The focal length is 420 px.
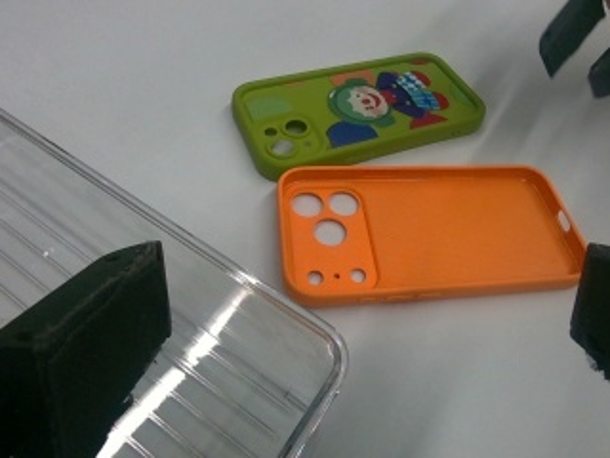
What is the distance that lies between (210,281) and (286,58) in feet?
0.60

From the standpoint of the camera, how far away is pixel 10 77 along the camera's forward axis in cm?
27.1

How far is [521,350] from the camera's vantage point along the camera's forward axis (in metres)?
0.18

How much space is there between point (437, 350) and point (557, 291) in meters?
0.07

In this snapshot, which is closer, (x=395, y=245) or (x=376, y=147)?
(x=395, y=245)

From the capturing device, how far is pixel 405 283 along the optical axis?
193 millimetres

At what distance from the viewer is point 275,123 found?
0.24 m

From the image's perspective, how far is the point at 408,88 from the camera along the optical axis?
26.5 centimetres

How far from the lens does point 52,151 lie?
234 millimetres

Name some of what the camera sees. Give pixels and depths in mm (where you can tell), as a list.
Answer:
- orange case (445, 229): 212 mm
- clear tray (73, 249)

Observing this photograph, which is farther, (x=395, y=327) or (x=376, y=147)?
(x=376, y=147)

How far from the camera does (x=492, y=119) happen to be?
27.1 centimetres

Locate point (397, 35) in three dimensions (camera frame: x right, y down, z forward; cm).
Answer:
(7.4, -15.4, 32.4)

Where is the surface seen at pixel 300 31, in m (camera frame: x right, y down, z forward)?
(-0.003, -0.152, 0.319)

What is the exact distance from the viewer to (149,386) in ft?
0.54

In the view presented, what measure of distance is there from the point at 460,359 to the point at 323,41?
0.25 metres

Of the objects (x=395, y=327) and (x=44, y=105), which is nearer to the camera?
(x=395, y=327)

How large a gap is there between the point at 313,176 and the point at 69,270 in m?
0.12
